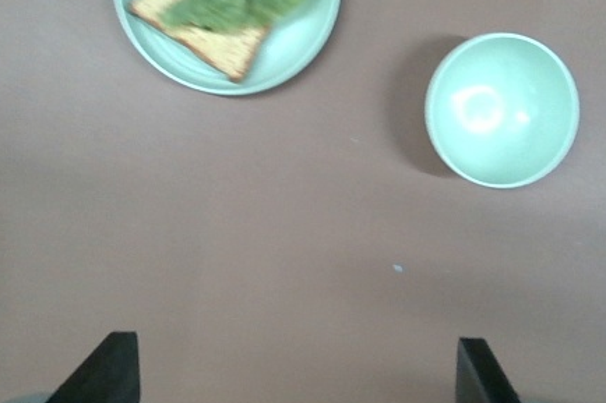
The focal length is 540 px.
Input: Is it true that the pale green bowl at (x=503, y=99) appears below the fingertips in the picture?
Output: no
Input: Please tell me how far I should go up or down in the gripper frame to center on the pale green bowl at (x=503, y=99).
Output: up by 90 millimetres
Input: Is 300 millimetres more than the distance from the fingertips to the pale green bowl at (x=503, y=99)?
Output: no
